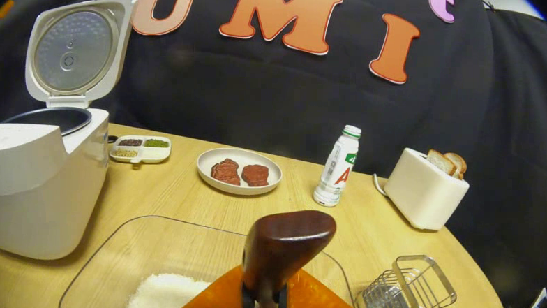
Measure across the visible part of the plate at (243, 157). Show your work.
True size ≈ 20.8 cm
Opposite edges: (197, 162), (279, 181)
Size in pixels = √((279 - 197)² + (181 - 162)²) = 84 px
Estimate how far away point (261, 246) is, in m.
0.077
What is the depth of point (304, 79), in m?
0.683
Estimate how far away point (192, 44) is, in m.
0.644
